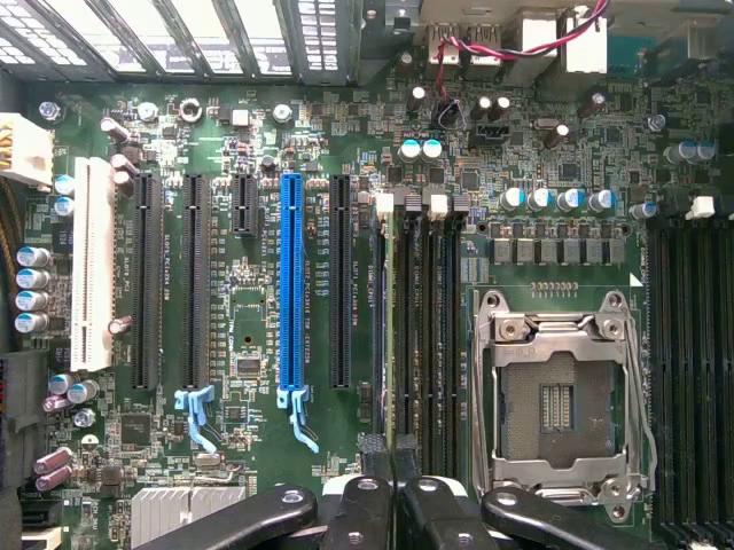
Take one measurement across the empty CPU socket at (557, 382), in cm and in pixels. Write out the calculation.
True size: about 7.9 cm
Opposite edges: (556, 493), (558, 311)
Size in pixels = sqrt((558 - 556)^2 + (493 - 311)^2) = 182 px
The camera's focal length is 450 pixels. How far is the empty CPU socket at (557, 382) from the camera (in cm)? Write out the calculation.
Distance = focal length * true size / size in pixels = 450 * 7.9 / 182 = 19.5 cm
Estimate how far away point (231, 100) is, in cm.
19.9
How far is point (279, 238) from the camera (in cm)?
19.8
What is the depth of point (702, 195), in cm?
20.7
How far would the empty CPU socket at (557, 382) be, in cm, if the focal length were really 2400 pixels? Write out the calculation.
Distance = focal length * true size / size in pixels = 2400 * 7.9 / 182 = 104.2 cm
